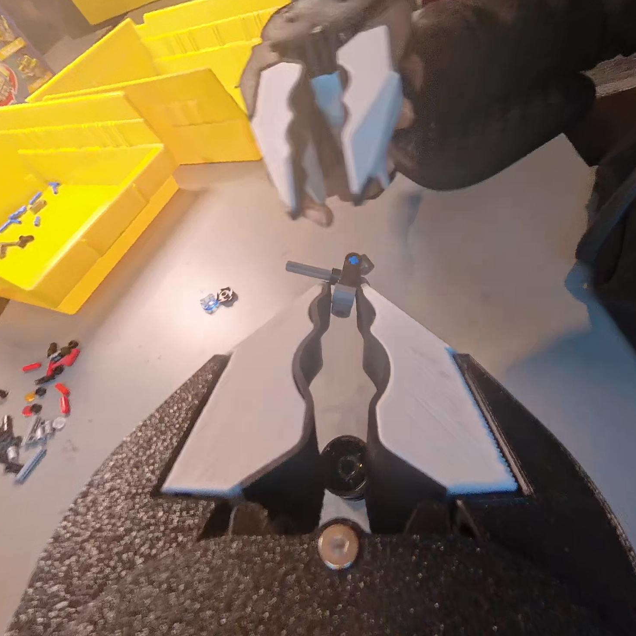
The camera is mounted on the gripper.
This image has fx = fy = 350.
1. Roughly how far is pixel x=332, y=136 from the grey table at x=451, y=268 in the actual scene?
12.2 cm
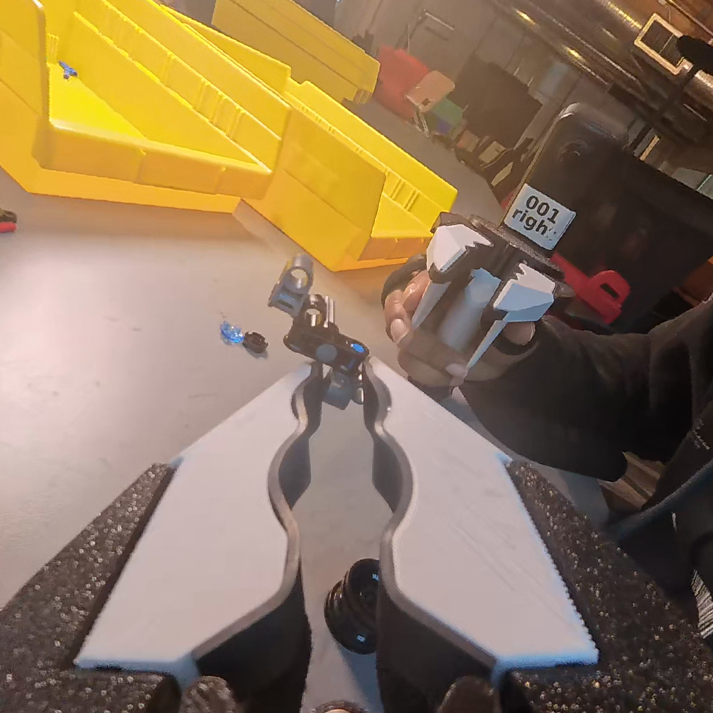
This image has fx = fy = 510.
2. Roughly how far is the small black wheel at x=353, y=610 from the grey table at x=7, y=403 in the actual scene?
15.8 cm
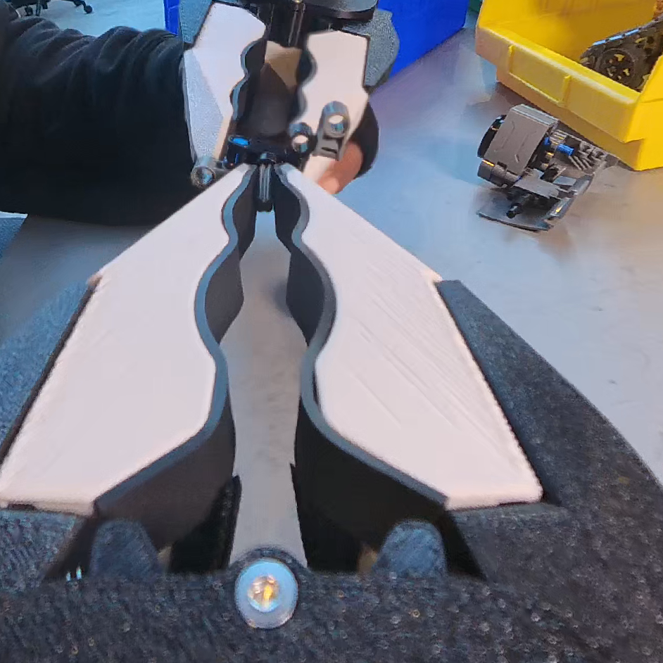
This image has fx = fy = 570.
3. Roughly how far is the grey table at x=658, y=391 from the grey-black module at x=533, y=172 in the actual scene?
16.0 cm
